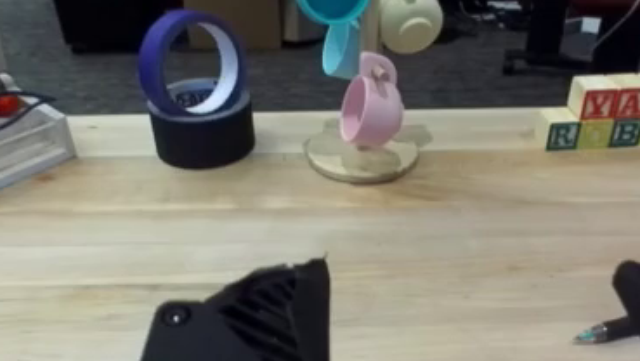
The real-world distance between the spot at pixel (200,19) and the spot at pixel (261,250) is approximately 0.21 metres.
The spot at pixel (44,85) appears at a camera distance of 3.02 metres.
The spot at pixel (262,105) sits 2.77 metres from the camera.
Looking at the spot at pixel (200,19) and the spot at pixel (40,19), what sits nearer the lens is the spot at pixel (200,19).
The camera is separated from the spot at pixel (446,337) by 0.39 metres.
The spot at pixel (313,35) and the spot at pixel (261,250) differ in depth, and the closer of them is the spot at pixel (261,250).
